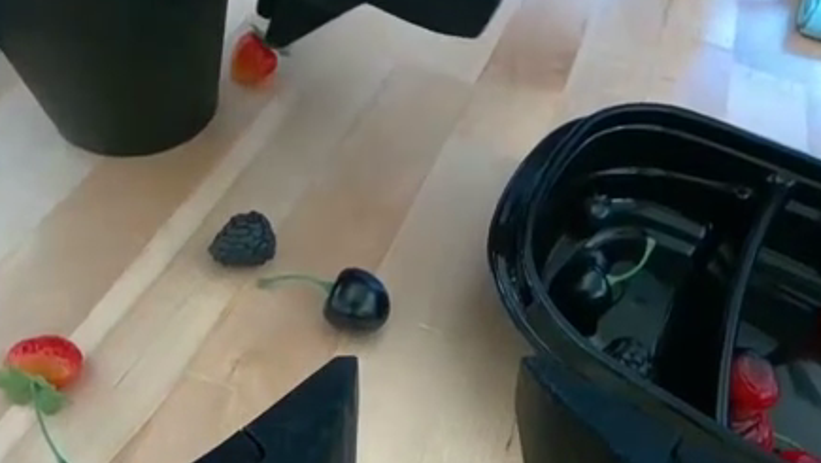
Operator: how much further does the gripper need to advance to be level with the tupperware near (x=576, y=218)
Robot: Around 6.9 inches.
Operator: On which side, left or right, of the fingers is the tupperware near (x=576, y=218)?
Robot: Right.
